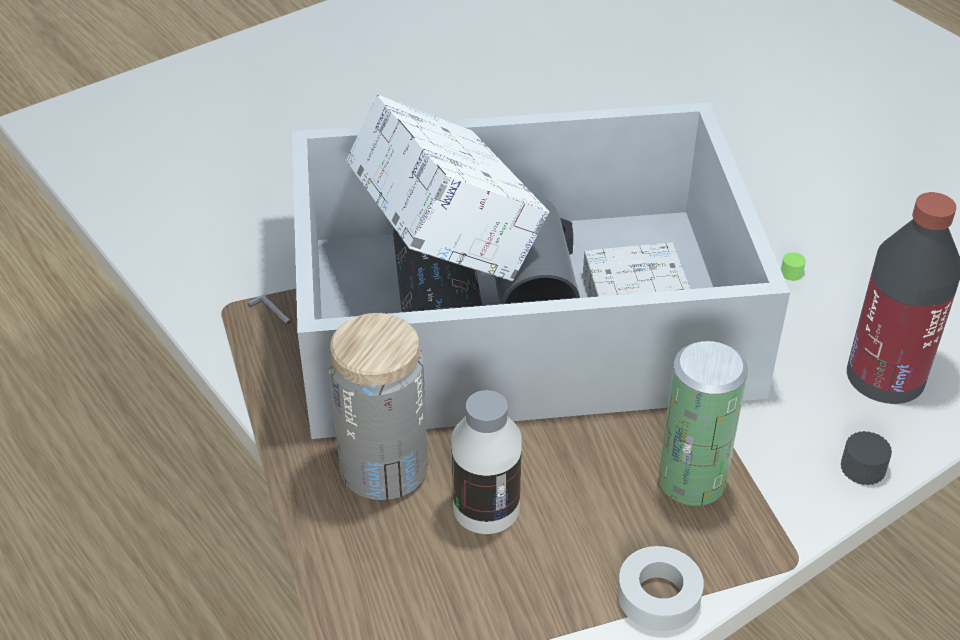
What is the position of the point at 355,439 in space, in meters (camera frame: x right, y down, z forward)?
(-0.092, 0.089, 1.002)

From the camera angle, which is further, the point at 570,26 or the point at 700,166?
the point at 570,26

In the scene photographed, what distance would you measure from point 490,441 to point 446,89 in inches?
23.68

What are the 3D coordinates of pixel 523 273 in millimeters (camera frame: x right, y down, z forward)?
(35, -38, 1096)

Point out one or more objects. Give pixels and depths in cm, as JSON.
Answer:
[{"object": "bottle", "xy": [906, 305], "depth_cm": 105.3}]

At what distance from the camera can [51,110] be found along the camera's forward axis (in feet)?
4.715

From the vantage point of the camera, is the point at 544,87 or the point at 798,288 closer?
the point at 798,288

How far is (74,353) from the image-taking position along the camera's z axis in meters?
2.258

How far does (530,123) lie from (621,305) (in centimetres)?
24.9

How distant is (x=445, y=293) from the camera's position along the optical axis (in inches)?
44.01

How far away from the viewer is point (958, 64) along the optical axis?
149.9 centimetres

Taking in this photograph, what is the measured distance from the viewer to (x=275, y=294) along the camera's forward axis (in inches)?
48.20

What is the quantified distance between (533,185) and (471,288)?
0.167 meters

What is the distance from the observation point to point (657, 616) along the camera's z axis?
3.128 ft

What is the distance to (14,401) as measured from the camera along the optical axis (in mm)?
2178

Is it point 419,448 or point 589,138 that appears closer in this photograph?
point 419,448

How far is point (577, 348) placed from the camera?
3.484ft
